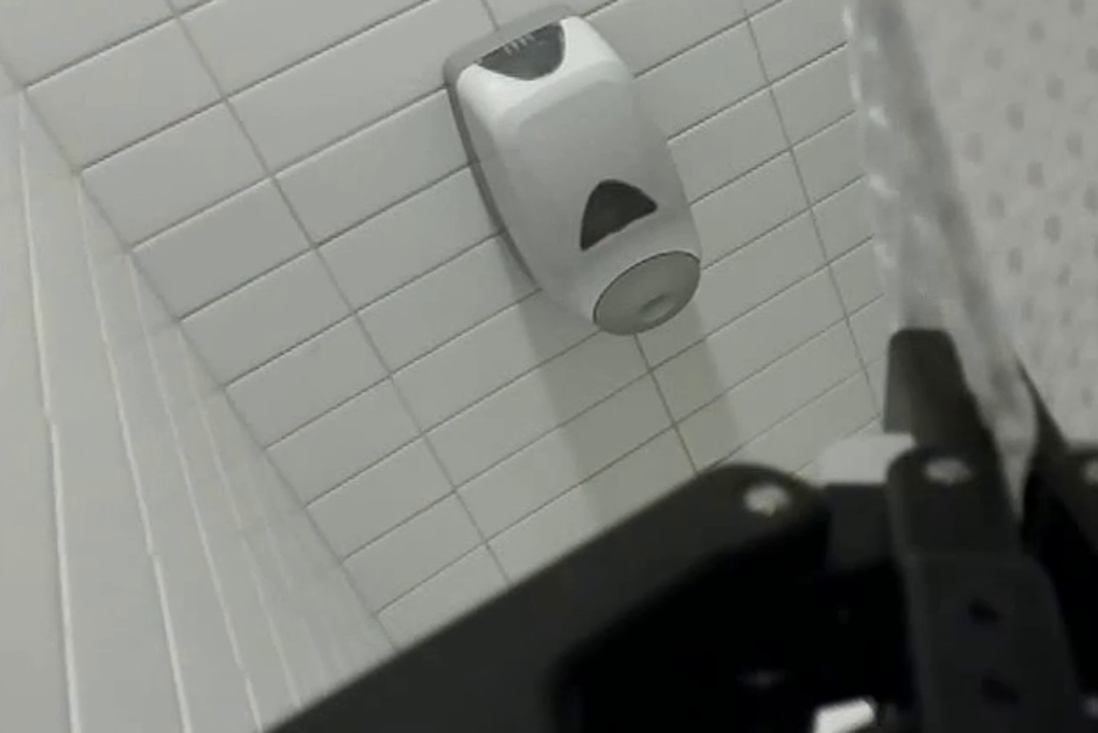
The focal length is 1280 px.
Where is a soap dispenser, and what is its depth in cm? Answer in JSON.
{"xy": [583, 167], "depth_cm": 112.1}
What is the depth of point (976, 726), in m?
0.084
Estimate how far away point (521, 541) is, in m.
1.415
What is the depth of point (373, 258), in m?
1.194
